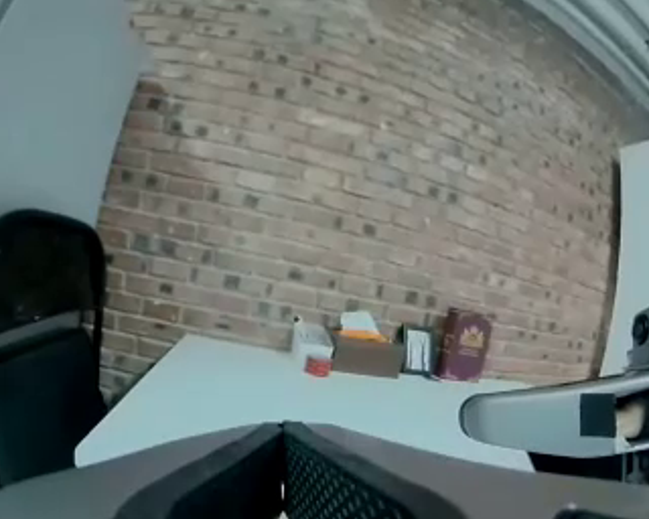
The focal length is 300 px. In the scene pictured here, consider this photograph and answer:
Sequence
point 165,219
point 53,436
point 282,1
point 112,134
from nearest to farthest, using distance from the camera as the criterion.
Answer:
1. point 53,436
2. point 112,134
3. point 165,219
4. point 282,1

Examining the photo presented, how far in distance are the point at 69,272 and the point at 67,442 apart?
375 mm

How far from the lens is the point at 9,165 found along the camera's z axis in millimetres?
324

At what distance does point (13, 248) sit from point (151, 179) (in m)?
0.505

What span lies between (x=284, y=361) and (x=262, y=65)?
90.0 centimetres

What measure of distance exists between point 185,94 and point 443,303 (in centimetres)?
106.6

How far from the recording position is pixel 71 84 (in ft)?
1.407

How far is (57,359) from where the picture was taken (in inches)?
18.65

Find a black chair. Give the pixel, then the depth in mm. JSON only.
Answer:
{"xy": [31, 355], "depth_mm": 396}

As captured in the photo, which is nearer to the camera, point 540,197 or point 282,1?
point 282,1

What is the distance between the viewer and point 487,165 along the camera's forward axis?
108.0 centimetres

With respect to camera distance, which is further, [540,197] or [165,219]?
[540,197]

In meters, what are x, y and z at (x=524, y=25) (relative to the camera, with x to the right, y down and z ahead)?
(1.018, -1.148, 1.192)

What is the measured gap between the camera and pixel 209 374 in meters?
0.561

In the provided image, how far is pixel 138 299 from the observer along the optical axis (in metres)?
0.768

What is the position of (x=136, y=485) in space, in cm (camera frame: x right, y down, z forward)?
(-4.3, 5.4, 5.4)

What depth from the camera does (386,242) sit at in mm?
964

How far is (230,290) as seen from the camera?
2.749ft
